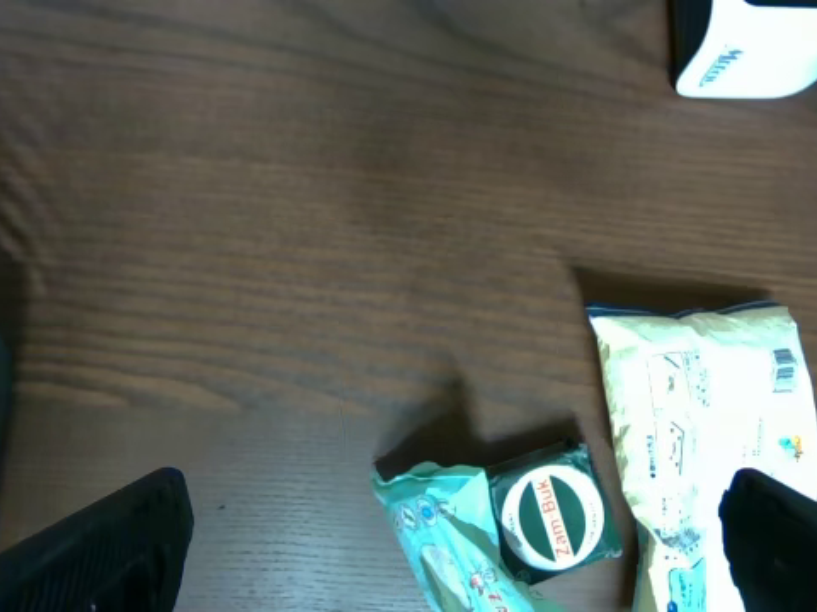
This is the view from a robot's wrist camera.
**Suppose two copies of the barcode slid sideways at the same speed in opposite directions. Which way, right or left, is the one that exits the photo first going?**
right

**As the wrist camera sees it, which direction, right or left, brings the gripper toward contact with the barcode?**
right

